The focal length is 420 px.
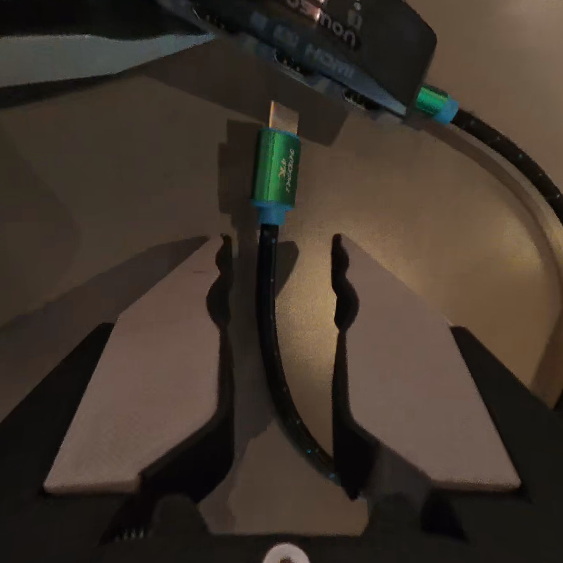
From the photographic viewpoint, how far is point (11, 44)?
113 mm

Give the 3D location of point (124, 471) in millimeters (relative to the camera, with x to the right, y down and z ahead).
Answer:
(-24, 29, 64)

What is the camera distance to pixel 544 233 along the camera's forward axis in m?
0.210

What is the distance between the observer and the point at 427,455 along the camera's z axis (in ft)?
0.221

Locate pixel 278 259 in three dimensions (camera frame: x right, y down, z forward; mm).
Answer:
(-1, -9, 171)

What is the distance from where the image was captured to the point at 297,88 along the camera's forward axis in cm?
17.6

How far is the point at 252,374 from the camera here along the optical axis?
6.55 inches

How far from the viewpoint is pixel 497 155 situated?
8.03 inches

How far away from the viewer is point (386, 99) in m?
0.144

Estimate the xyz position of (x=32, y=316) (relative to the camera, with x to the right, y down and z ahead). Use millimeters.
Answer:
(-85, 12, 145)

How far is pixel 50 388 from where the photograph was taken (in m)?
0.078

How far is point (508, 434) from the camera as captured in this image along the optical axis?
7.1 centimetres
